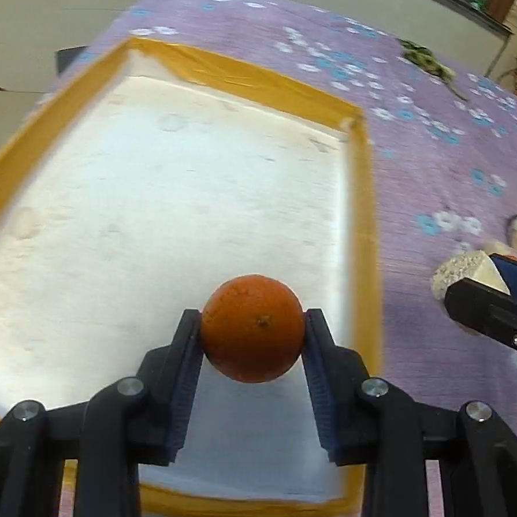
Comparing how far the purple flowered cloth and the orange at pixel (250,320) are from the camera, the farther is the purple flowered cloth.
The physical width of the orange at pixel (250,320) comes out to 32 millimetres.
